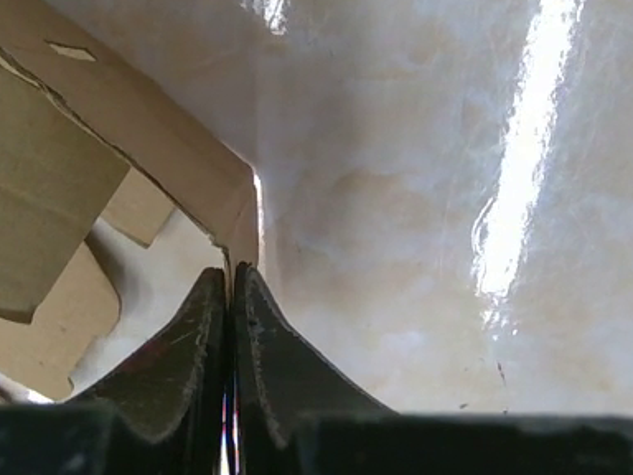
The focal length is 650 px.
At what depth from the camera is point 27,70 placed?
0.360 feet

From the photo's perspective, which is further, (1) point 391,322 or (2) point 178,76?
(1) point 391,322

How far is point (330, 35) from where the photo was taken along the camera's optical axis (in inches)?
7.20

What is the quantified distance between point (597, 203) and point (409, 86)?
0.208 ft

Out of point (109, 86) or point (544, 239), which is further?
point (544, 239)

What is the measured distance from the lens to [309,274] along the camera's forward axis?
213 millimetres

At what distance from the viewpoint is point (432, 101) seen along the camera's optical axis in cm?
18.7

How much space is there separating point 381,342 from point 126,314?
0.09 meters

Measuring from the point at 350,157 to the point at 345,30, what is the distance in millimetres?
37

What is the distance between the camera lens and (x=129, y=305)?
0.23 metres

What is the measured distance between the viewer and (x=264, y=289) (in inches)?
4.99

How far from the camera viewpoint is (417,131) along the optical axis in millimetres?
191

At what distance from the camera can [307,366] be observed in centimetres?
9.1

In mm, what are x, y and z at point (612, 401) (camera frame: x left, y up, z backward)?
(-93, -51, -217)

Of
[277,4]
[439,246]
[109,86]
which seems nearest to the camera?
[109,86]

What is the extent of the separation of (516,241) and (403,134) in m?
0.05

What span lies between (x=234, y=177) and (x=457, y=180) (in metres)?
0.07

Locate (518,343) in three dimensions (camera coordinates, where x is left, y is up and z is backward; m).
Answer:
(-0.063, -0.033, -0.214)

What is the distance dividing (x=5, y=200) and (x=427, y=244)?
0.13 m

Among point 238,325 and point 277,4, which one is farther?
point 277,4

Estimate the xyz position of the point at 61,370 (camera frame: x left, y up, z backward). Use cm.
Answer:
(9.4, -4.9, -23.3)

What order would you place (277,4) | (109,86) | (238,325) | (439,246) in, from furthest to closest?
(439,246) → (277,4) → (109,86) → (238,325)

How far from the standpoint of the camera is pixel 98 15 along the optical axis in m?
0.19
